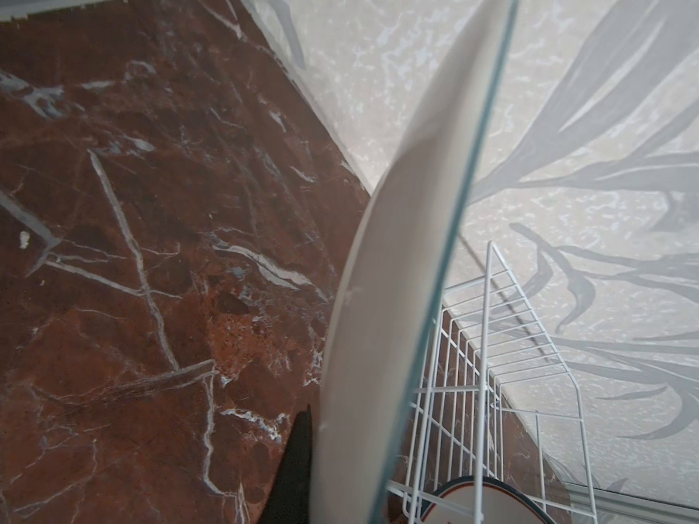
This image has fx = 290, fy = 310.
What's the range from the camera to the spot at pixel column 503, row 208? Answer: Roughly 15.8 inches
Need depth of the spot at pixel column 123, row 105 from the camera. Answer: Roughly 7.6 inches
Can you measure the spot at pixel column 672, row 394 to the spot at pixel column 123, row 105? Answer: Roughly 31.1 inches
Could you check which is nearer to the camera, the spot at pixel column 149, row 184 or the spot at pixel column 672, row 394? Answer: The spot at pixel column 149, row 184
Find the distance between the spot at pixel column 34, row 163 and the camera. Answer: Roughly 5.9 inches
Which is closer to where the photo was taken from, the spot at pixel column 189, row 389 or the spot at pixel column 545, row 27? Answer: The spot at pixel column 189, row 389
